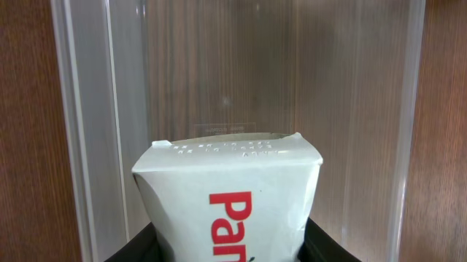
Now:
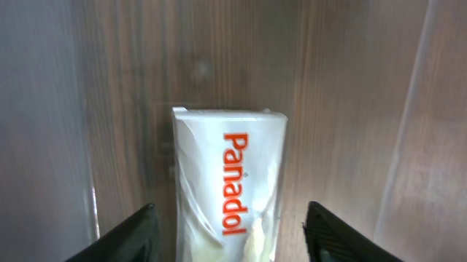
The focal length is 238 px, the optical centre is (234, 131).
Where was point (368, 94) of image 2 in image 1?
[338, 120]
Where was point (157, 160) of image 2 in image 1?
hidden
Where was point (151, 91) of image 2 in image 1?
[178, 117]
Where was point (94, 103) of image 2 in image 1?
[141, 125]
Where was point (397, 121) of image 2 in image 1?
[363, 140]
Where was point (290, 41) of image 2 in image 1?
[275, 83]
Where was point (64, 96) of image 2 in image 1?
[123, 120]
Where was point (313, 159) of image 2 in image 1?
hidden
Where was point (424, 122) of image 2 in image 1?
[387, 142]
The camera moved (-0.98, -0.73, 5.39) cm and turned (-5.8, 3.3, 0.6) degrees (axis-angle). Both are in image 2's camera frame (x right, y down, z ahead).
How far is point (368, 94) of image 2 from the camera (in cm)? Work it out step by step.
Match in image 1: (338, 120)
Lens distortion: small
Corrected for the turn = (338, 120) rotated by (5.8, -3.3, -0.6) degrees = (323, 95)
Parallax in x = 323 - 368 = -45 px
Pixels from centre = 323 - 234 = 89 px
Depth = (focal length · move right - pixels from centre · move ahead) / parallax = (238 · (-0.98) - 89 · 5.39) / (-45) = (-233.24 - 479.71) / (-45) = -712.95 / (-45) = 15.8 cm
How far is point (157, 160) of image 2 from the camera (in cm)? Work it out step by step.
Match in image 1: hidden, so can't triangulate
Depth ≈ 13.0 cm
